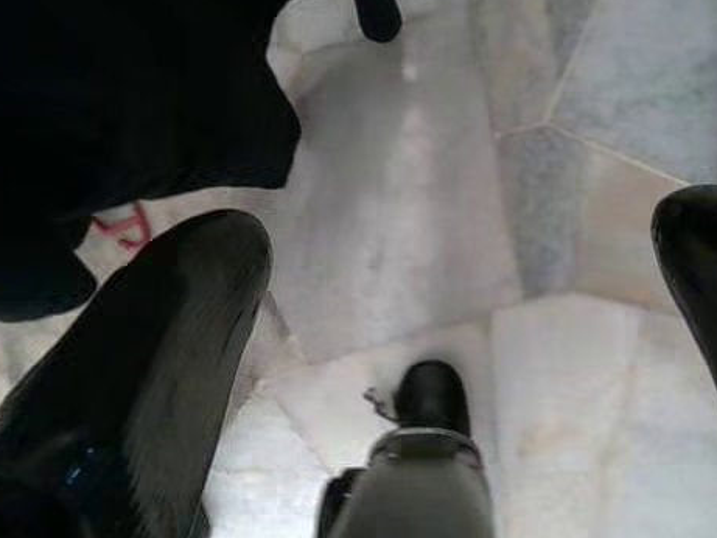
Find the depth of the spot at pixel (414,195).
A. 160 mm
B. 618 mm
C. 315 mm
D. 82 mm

B.

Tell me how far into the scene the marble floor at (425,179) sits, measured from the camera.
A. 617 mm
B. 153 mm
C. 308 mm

A.

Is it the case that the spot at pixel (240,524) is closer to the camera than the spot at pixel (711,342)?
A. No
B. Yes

A.

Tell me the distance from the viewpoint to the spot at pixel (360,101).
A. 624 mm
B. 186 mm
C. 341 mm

A.

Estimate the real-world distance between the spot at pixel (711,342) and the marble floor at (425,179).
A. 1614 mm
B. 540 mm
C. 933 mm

B.

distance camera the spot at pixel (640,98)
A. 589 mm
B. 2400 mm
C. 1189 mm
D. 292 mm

A.

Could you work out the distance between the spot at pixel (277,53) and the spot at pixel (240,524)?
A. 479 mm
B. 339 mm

A.

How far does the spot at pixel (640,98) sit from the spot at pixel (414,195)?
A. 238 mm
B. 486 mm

A.

